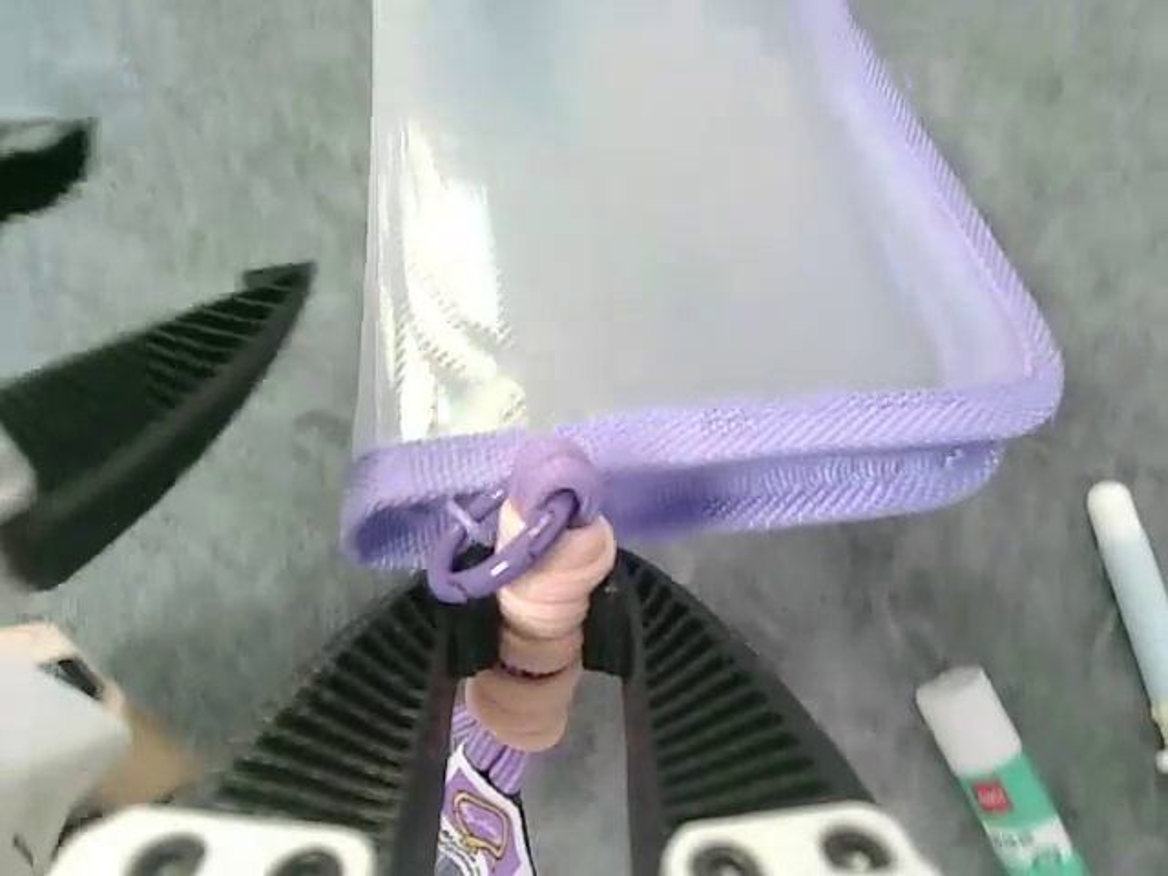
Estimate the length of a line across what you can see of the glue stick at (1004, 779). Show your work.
True size ≈ 1.9 cm
Edge pixels: (968, 799), (1029, 766)
Apparent size = √((1029 - 968)² + (799 - 766)²) = 69 px
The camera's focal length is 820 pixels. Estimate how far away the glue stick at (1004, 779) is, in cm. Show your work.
Depth = focal length × true size / apparent size = 820 × 1.9 / 69 = 22.6 cm
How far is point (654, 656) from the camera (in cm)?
10.6
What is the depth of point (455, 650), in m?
0.113
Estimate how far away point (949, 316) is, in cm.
25.3
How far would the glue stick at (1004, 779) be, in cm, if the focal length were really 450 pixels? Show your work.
Depth = focal length × true size / apparent size = 450 × 1.9 / 69 = 12.4 cm
